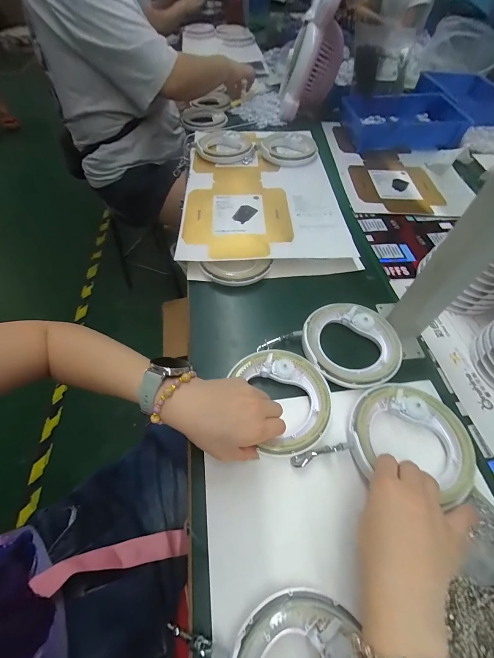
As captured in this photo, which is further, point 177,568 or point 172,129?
point 172,129

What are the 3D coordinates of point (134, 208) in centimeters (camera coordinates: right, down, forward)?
(-41.6, -44.7, 104.0)

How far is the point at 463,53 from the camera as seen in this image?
917 millimetres

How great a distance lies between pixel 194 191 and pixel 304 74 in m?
0.499

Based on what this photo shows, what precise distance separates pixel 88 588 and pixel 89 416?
2.889ft

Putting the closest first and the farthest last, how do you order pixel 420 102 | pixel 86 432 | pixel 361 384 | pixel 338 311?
pixel 361 384, pixel 338 311, pixel 420 102, pixel 86 432

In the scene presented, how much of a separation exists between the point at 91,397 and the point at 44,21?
1.105 m

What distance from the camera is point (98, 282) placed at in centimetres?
153.9

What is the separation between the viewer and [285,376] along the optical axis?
0.359 metres

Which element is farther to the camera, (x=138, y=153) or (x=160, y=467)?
(x=138, y=153)

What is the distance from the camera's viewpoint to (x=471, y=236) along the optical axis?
26.9cm

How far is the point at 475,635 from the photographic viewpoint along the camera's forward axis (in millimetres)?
228

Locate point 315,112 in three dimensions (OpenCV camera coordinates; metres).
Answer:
(0.223, -0.706, 0.916)

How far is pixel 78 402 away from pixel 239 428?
1.089m

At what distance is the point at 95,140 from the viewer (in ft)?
2.812

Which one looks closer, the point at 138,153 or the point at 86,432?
the point at 138,153

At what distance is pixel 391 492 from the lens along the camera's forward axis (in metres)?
0.240

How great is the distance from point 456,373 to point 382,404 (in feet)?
0.485

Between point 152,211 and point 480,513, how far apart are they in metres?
1.148

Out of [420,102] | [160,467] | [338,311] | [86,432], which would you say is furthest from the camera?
[86,432]

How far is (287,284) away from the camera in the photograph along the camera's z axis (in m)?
0.483

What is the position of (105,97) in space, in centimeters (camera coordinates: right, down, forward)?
(-37.8, -62.1, 75.4)

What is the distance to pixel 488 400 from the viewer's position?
14.75 inches
